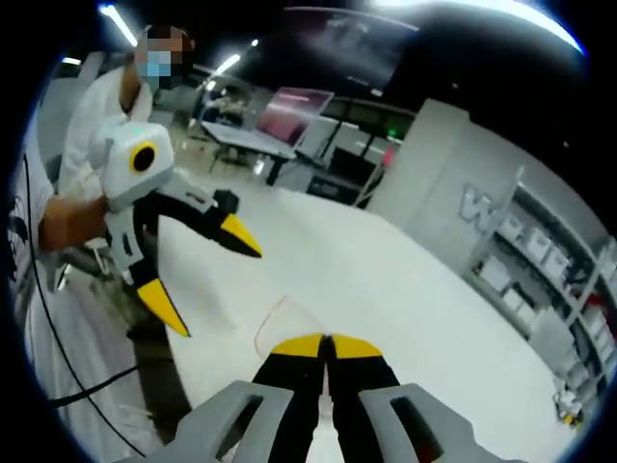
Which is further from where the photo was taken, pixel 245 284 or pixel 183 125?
pixel 183 125

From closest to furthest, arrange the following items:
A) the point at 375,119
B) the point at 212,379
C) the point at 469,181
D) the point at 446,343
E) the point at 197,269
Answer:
the point at 212,379 < the point at 197,269 < the point at 446,343 < the point at 469,181 < the point at 375,119

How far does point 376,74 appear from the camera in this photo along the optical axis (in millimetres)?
365

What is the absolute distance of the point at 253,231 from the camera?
317 mm

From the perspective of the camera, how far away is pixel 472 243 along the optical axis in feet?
5.244

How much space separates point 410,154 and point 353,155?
777mm

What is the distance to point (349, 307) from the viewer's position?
258 millimetres

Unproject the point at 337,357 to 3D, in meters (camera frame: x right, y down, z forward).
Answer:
(0.009, 0.057, 0.084)

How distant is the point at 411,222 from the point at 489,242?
888 millimetres

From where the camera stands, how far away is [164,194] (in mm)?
135

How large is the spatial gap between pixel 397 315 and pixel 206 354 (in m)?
0.270

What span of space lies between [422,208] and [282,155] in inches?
73.23

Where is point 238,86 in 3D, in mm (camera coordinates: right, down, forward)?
(-1587, -2967, 2902)

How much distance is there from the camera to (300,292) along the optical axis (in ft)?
0.793

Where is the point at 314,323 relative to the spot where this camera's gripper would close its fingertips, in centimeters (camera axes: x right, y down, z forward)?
(-1.7, 3.7, 7.8)

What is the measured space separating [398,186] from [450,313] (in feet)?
6.359

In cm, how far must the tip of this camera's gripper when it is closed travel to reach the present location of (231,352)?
9.0

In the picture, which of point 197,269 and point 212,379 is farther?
point 197,269

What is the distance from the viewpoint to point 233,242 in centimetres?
15.0

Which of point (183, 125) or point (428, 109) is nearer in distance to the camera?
point (428, 109)

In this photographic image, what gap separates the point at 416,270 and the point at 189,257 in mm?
557

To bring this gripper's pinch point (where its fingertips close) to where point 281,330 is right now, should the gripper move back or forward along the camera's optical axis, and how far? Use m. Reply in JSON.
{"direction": "forward", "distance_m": 0.052}

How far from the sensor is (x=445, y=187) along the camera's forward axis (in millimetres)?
1747

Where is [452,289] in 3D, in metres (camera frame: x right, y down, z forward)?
(0.440, 0.172, 0.552)

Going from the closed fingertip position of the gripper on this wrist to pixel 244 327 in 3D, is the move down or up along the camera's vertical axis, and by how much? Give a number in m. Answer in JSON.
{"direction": "down", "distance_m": 0.025}

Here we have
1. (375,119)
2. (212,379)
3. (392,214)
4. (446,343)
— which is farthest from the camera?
(375,119)

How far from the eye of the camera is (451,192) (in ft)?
5.616
